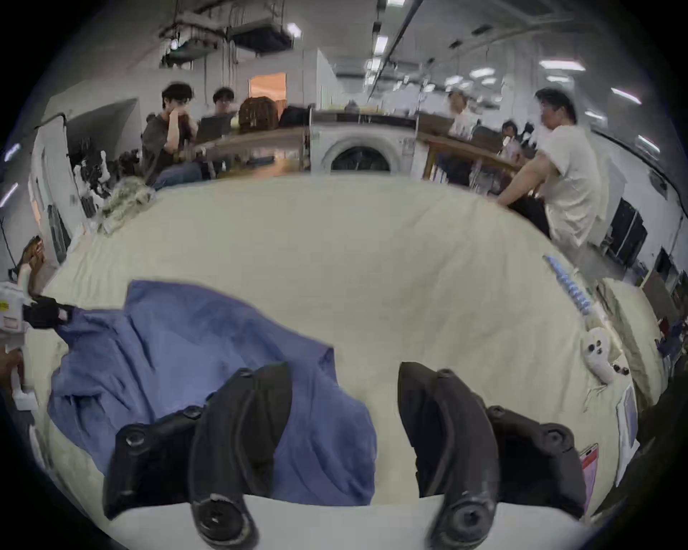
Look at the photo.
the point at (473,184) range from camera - 1651 mm
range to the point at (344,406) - 147 mm
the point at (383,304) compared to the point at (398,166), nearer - the point at (383,304)
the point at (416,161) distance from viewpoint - 1020 mm
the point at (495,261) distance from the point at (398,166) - 928 mm
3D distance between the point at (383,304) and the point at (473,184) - 2106 mm
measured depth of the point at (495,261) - 322 mm
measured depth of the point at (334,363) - 188 mm
